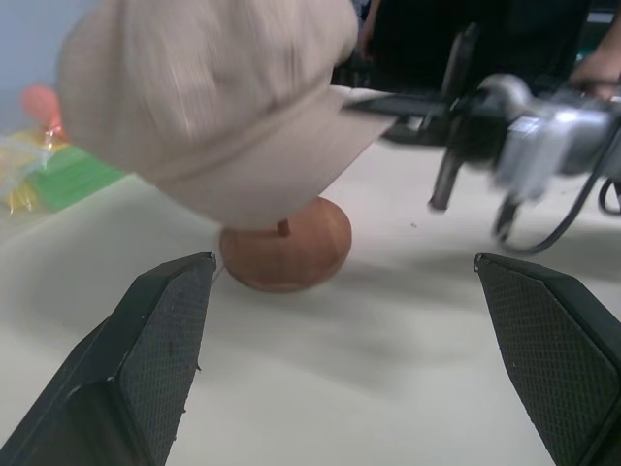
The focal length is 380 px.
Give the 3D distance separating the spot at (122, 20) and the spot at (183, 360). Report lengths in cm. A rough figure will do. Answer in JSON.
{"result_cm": 16}

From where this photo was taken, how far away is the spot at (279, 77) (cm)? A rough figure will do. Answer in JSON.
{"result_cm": 19}

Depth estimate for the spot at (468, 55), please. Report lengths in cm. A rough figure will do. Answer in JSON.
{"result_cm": 24}

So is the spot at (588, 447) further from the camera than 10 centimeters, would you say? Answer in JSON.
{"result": false}

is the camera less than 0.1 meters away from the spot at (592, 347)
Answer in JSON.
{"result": true}

